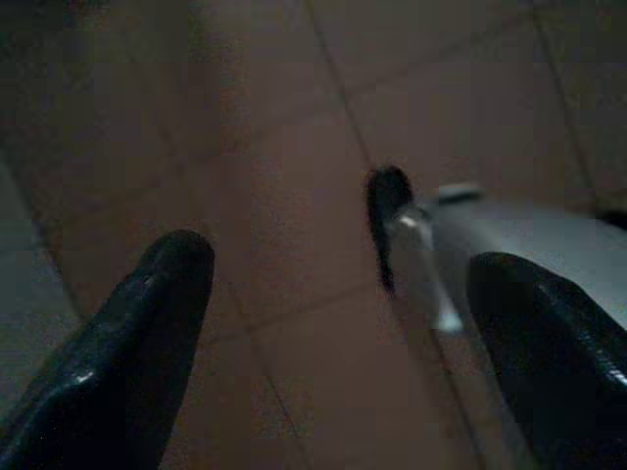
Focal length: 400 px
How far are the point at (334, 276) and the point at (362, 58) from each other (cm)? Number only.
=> 33.7
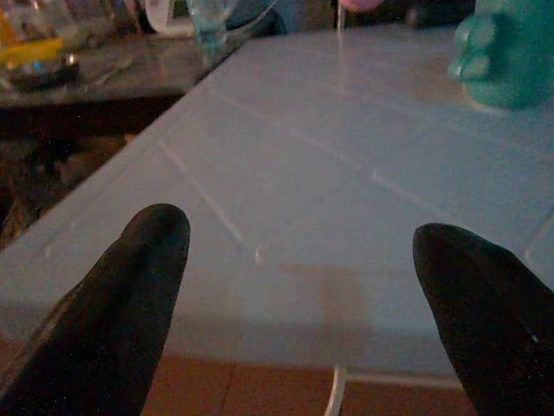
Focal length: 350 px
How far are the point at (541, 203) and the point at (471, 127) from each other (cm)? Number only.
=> 11.0
